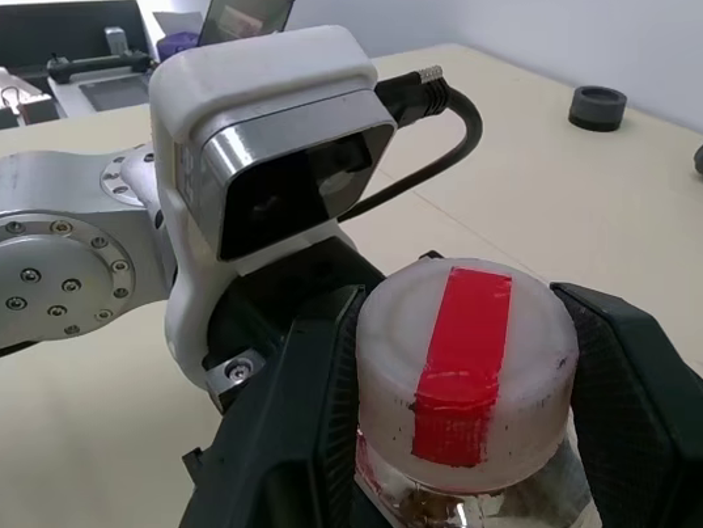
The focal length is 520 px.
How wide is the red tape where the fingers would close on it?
1.1cm.

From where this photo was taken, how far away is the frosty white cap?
8.3cm.

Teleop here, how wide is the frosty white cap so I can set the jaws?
3.4cm.

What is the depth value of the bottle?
7.9cm.

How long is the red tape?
3.4cm.

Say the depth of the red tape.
7.6cm.

